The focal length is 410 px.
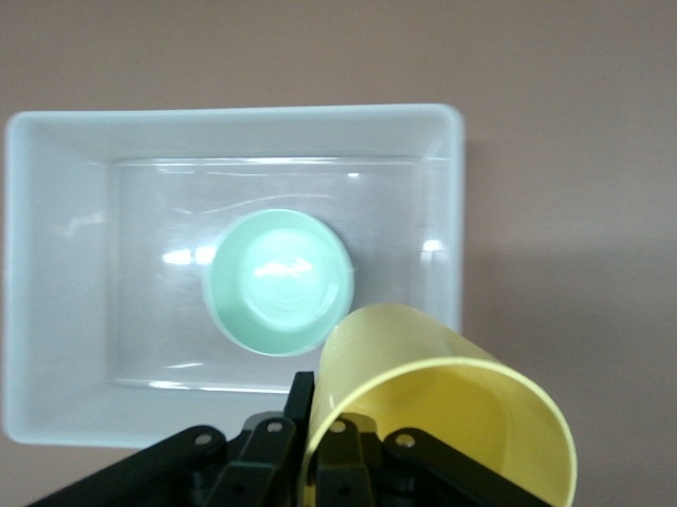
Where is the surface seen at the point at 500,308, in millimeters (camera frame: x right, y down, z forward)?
(142, 46, 365)

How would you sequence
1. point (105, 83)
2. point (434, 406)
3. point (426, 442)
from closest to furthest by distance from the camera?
point (426, 442)
point (434, 406)
point (105, 83)

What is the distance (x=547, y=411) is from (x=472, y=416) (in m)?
0.052

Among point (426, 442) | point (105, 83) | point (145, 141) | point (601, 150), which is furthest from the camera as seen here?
point (105, 83)

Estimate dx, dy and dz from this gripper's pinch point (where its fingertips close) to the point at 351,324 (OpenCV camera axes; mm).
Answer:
(15, -33, 15)

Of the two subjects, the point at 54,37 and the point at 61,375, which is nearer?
the point at 61,375

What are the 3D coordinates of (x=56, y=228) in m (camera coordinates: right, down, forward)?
(-0.231, -0.024, 0.328)

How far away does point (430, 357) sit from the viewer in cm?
11.4

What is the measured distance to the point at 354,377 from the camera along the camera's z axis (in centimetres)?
11.8

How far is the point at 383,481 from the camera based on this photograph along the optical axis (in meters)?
0.108

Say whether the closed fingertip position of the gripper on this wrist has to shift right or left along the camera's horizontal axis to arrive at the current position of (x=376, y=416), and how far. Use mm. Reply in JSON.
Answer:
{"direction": "right", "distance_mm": 27}

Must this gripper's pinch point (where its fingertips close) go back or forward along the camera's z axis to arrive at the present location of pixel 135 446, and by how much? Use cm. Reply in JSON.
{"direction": "forward", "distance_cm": 12.4}

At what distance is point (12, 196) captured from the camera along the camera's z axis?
293 millimetres

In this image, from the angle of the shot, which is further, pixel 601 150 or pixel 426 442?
pixel 601 150

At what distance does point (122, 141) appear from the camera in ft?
1.095

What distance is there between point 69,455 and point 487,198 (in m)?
0.468

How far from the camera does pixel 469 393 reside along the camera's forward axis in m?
0.178

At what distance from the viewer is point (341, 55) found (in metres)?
0.374

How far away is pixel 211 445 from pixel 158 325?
31.4 centimetres

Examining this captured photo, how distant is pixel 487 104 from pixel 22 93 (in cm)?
44.3

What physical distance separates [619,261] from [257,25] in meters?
0.391

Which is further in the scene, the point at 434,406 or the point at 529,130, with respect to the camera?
the point at 529,130

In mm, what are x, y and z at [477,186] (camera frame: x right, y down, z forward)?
(121, -64, 366)

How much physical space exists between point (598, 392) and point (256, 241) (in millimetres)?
335

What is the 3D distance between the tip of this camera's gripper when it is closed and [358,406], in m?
0.042

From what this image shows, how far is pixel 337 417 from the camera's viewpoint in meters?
0.123

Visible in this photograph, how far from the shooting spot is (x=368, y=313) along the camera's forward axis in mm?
189
